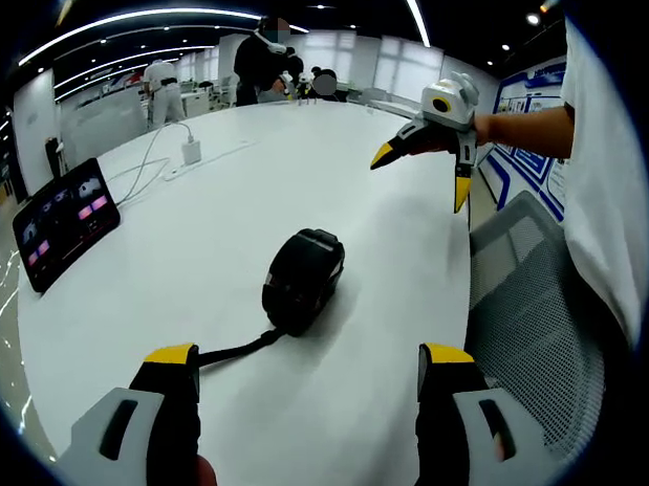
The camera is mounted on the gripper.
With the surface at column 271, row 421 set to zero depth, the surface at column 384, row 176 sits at 36.9 cm.
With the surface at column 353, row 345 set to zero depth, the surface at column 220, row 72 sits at 368.4 cm.
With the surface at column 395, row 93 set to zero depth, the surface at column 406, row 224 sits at -375.4 cm.
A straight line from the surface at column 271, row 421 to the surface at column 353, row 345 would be 10.7 cm long.
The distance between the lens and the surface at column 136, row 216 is 27.8 cm.
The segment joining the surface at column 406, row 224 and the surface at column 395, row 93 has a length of 532.7 cm.
